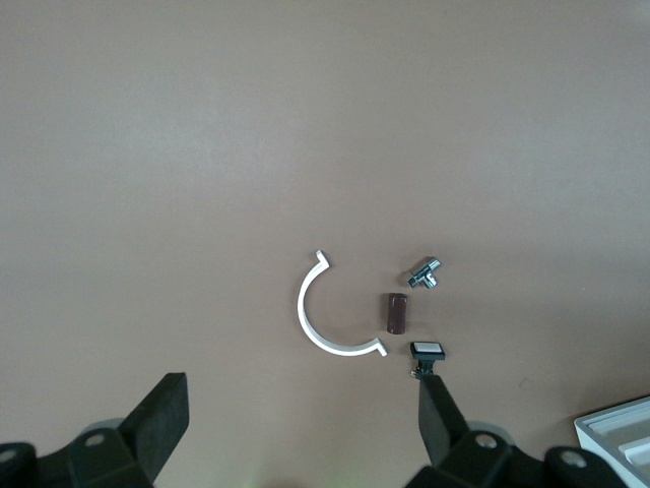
[request] Find a brown block and give the pixel.
[reply] (394, 312)
[request] I want to know how far the point at (571, 362) is from the point at (430, 250). Give it in cm. Leave out the unit.
[reply] 31.3
